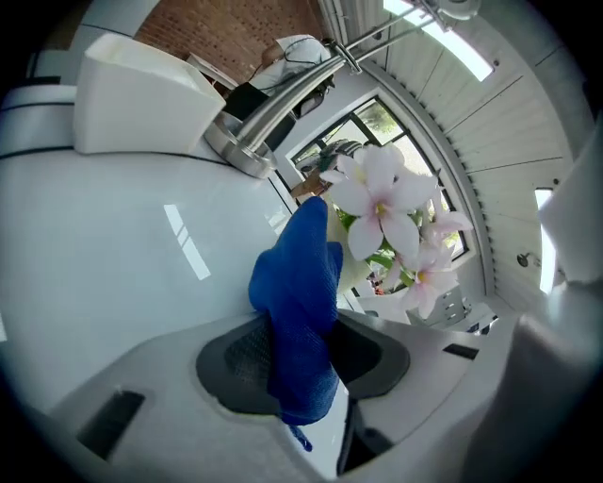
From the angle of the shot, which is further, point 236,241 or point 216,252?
point 236,241

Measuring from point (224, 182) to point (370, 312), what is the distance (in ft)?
2.813

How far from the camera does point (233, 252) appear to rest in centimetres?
12.6

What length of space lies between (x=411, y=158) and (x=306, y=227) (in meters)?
3.200

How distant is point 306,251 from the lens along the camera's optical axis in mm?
79

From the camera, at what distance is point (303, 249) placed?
79 millimetres

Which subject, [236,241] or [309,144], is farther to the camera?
[309,144]

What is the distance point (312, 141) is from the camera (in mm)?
2463

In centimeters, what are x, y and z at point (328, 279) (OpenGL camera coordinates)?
(1.5, -2.2, -7.6)

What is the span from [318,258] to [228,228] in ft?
0.342

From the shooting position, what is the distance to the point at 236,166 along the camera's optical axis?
0.658 ft

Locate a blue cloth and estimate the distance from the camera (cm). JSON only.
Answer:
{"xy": [299, 307], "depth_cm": 7.8}

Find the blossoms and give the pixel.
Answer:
(385, 201)

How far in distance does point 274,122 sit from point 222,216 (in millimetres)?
189

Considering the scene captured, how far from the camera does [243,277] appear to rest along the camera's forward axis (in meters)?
0.121

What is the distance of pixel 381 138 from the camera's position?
82.88 inches

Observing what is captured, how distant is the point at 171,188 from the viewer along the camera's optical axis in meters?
0.098

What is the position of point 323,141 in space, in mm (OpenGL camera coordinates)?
(430, 1891, -2422)

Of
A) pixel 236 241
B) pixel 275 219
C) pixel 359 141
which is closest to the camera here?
pixel 236 241
